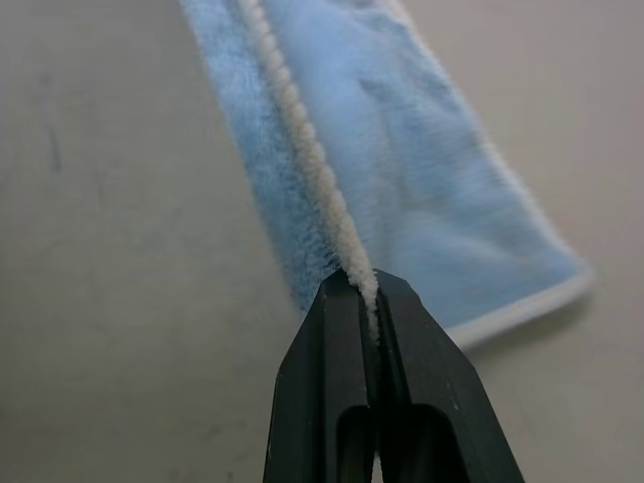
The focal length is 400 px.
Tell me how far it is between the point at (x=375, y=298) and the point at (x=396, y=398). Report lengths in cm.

2.1

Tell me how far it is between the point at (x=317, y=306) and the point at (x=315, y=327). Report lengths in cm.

0.4

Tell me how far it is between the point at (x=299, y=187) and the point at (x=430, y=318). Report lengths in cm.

4.3

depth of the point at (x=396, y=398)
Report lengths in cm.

6.1

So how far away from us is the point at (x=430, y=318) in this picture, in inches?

2.9

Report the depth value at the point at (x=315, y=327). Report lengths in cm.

7.0

